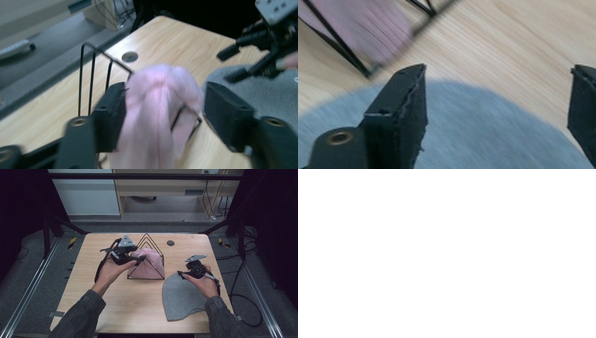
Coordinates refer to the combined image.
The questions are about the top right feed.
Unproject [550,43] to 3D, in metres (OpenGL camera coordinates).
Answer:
(0.075, 0.030, -0.196)

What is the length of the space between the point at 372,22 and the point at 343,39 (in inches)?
0.91

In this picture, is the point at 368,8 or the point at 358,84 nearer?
the point at 368,8

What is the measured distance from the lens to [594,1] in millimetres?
209

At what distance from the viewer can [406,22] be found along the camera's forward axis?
0.635ft

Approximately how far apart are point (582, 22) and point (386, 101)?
0.179 metres

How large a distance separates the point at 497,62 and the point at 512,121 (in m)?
0.046

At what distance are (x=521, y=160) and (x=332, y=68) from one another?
0.134m

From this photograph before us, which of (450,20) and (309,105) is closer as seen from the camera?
(309,105)

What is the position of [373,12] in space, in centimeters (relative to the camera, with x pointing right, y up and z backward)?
(-4.1, 4.1, -16.0)

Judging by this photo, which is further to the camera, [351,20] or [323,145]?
[351,20]

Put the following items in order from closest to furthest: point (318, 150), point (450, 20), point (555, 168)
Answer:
point (318, 150) < point (555, 168) < point (450, 20)

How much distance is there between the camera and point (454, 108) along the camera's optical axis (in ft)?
0.563

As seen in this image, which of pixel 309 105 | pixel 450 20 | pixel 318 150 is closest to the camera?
pixel 318 150

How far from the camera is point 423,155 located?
0.535ft

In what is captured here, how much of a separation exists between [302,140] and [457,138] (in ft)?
0.283

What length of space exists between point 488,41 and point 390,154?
0.140 metres

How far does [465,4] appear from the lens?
212 mm

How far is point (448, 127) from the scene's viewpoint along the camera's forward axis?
6.61 inches

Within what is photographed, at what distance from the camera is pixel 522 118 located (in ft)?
0.541

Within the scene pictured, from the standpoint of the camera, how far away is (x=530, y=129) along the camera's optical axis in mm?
162

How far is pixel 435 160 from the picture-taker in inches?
6.36

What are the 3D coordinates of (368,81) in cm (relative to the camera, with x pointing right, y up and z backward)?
(-5.1, 0.2, -18.9)
